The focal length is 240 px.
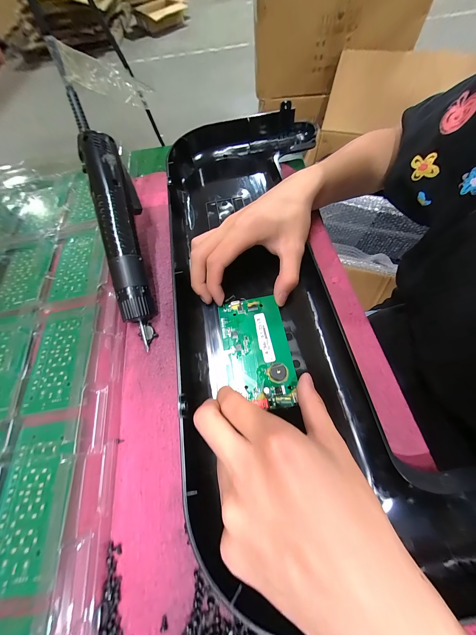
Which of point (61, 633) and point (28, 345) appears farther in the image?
point (28, 345)

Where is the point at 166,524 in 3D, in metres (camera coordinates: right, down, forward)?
(-0.053, 0.154, 0.177)

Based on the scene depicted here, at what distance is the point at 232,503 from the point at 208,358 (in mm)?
120

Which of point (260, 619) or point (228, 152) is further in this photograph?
point (228, 152)

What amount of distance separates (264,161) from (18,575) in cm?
48.0

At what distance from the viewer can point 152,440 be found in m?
0.203

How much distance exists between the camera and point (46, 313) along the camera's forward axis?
258mm

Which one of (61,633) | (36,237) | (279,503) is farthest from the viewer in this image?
(36,237)

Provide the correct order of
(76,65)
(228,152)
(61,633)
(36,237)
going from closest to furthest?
(61,633)
(76,65)
(36,237)
(228,152)

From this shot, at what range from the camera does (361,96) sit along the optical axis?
0.798 meters

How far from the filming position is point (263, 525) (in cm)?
11.5

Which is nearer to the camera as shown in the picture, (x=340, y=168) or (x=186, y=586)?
(x=186, y=586)

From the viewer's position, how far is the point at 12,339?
24.6 cm

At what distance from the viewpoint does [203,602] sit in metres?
0.157

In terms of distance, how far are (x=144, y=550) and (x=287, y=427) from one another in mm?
145

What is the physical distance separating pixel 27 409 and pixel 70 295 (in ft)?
0.387

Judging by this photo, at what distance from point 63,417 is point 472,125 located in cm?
45.6

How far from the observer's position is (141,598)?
0.160m

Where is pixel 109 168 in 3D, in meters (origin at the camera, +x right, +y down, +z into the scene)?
(-0.128, -0.149, 0.239)

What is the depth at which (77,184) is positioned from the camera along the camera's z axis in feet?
1.134

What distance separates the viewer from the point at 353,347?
8.74 inches

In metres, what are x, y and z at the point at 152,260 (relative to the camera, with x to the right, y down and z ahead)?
(-0.103, -0.069, 0.289)

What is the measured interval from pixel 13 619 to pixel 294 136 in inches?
21.64
